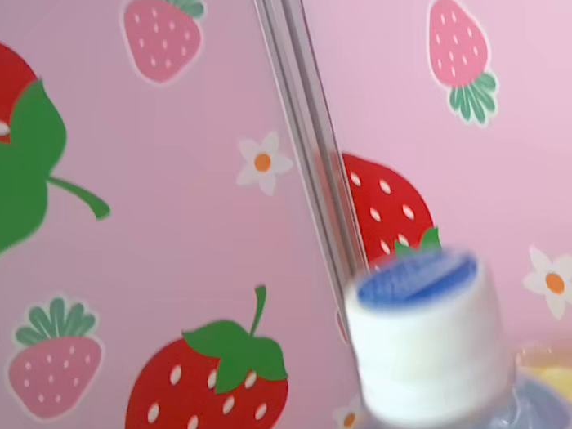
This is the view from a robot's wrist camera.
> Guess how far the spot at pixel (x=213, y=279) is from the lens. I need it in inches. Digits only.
23.8
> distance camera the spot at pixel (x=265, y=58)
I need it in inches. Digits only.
23.3
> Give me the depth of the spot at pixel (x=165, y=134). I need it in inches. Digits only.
22.0
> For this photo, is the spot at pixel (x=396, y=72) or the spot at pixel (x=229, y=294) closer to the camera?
spot at pixel (x=396, y=72)
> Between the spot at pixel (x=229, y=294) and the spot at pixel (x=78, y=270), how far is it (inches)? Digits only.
5.4
